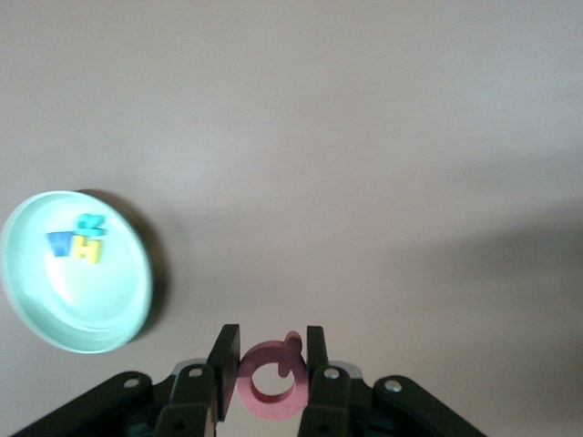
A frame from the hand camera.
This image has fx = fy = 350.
Tell me: the surface at (x=233, y=28) or the surface at (x=27, y=155), which is nearer the camera? Answer in a sentence.
=> The surface at (x=233, y=28) is closest.
If you measured straight from the round red lowercase-looking letter at (x=271, y=380) to the surface at (x=27, y=155) with a ruler, what would you get? Tell me briefly.
=> approx 0.396 m
How far does the round red lowercase-looking letter at (x=271, y=380) lie from the point of view of this shot? Answer in a sentence.
=> I'd estimate 0.401 m.
